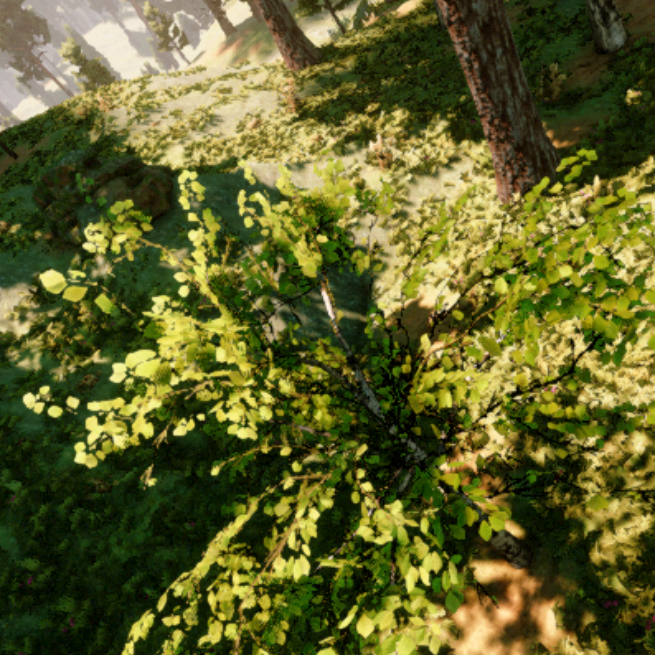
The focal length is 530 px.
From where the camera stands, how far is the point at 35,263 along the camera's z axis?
13.8 meters

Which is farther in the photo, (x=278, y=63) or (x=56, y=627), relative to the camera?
(x=278, y=63)

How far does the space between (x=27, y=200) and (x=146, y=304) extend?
6.97 metres

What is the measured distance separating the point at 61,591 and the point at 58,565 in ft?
1.52

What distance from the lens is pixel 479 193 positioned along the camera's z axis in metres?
11.6

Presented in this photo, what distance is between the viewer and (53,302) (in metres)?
13.0

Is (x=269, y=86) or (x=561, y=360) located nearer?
(x=561, y=360)

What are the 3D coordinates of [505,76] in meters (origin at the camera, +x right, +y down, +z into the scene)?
(3.05, -4.18, 9.10)

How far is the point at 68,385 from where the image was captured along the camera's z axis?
11275 mm

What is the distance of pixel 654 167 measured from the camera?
363 inches

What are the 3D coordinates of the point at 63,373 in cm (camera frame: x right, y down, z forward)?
(-536, 102, 1138)

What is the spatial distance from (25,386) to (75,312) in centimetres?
215

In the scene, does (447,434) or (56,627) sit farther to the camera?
(56,627)

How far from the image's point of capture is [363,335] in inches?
424

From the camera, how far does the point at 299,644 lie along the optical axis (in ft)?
11.4

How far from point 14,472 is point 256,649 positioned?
7.50 meters

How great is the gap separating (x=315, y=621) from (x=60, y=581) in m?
6.37

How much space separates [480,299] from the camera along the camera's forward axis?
9.47 meters

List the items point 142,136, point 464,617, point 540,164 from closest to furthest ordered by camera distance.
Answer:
point 464,617
point 540,164
point 142,136

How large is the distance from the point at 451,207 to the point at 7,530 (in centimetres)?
1036

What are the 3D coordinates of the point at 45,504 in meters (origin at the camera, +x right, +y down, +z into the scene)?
(-4.51, 2.90, 8.75)

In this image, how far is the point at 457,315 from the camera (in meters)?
4.04

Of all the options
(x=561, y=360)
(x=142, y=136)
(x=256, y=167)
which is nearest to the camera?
(x=561, y=360)
